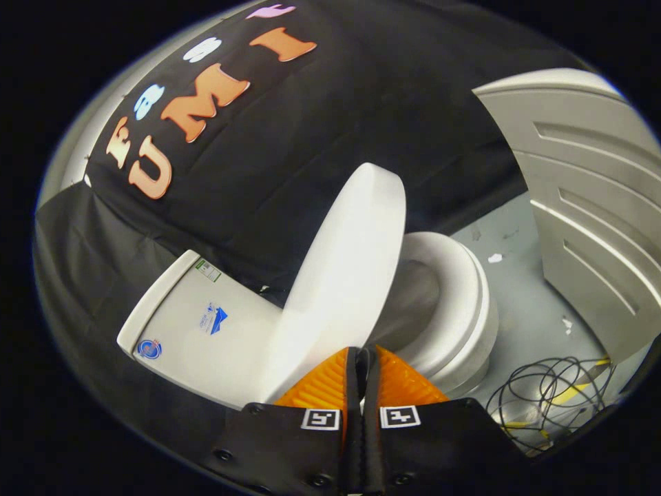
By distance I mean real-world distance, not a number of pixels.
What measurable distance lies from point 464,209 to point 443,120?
1.657 ft

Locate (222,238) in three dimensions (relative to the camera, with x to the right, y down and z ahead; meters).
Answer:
(-0.617, -0.069, 1.176)

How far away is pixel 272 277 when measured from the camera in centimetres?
133.8

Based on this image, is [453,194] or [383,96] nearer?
[383,96]

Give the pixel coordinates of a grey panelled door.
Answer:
(602, 207)

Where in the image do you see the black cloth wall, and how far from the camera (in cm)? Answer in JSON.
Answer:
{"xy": [354, 117], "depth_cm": 78.3}

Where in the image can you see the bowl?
(470, 358)

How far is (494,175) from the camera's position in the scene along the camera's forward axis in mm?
845

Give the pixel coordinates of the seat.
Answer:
[464,288]

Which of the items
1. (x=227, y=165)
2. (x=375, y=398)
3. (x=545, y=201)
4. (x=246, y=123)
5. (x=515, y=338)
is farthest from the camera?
(x=227, y=165)

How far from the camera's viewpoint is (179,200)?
1.034m

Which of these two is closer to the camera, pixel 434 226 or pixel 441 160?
pixel 441 160

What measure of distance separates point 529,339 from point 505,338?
7.9cm

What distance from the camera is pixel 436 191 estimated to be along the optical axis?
3.083ft

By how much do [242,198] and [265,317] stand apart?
2.309ft

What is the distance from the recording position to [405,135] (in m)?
0.809

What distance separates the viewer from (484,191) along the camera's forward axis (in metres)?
0.903

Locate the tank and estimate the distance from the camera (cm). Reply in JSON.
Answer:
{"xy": [189, 324], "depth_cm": 42.5}

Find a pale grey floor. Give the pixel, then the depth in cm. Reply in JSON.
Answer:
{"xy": [526, 297], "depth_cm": 46.1}

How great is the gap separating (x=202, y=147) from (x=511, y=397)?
1.558 meters

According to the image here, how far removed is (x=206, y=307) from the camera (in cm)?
49.6

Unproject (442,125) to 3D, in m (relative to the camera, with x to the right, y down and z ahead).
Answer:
(0.458, -0.622, 0.754)

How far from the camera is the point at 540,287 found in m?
0.436
